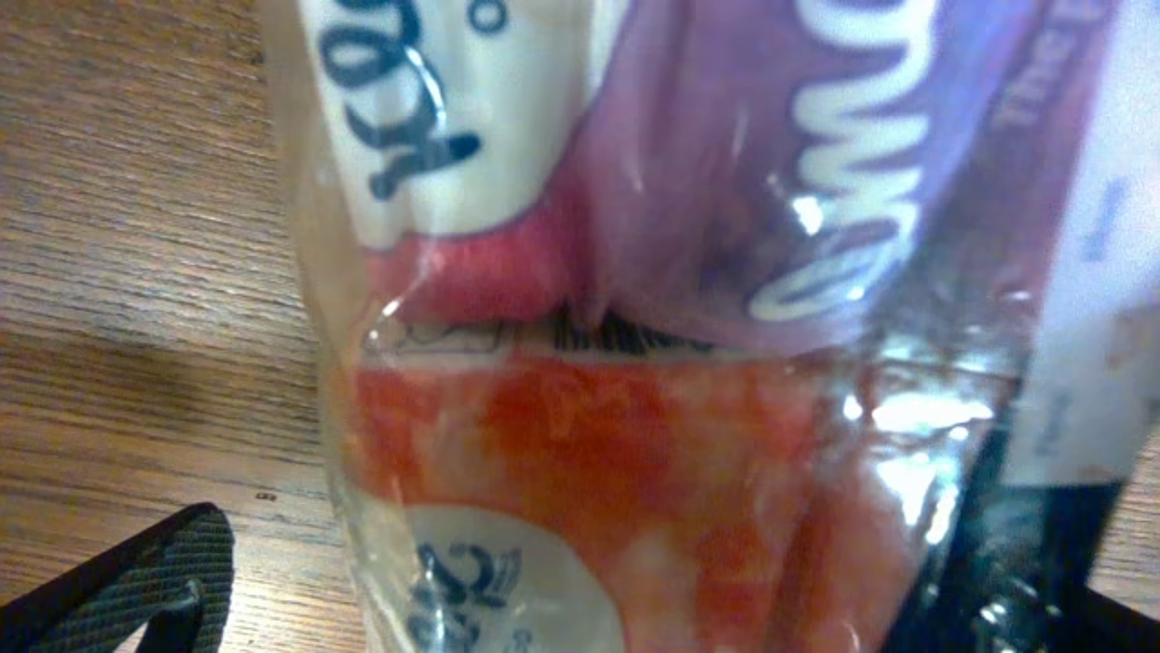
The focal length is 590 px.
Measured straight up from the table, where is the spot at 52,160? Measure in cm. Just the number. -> 0.0
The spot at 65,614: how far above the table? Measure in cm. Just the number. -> 5.0
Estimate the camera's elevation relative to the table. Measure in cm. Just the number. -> 9.5
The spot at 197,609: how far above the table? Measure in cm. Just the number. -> 3.1
